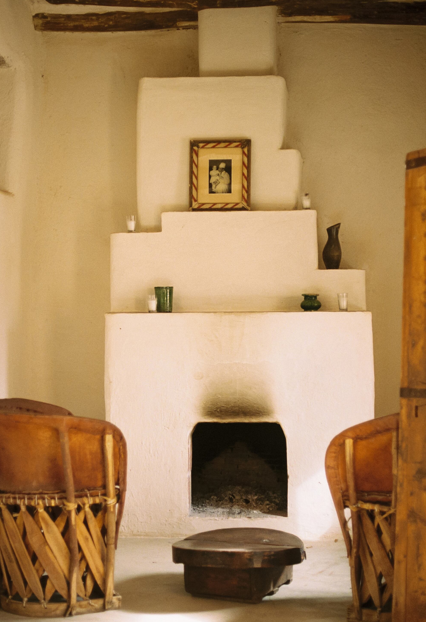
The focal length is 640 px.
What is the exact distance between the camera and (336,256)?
165 inches

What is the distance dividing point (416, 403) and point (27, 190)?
330 centimetres

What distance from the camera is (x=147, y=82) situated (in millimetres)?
4287

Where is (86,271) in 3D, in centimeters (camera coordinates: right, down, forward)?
(-93, -29, 470)

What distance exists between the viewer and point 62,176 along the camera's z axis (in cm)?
475

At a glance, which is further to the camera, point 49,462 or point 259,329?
point 259,329

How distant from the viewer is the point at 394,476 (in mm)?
2318

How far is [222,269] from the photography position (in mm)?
4128

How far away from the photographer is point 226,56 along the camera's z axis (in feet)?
14.3

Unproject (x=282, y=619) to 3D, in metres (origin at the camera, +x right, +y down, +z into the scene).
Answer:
(0.27, 1.21, 2.52)

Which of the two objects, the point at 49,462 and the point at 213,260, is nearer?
the point at 49,462

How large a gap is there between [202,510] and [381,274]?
2035 millimetres

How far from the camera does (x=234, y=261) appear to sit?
4129 mm

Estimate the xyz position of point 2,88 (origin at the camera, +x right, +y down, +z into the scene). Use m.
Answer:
(-1.46, -1.54, 4.42)

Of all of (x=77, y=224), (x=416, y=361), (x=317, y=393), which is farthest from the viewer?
(x=77, y=224)

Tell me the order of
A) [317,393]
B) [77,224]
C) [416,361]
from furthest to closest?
[77,224] > [317,393] > [416,361]

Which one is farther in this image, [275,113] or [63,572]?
[275,113]

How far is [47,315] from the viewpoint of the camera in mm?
4683

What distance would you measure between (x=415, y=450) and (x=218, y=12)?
132 inches

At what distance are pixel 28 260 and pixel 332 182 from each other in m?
2.26

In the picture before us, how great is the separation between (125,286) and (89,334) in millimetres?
681

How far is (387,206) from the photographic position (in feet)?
15.0

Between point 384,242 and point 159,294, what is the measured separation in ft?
5.53
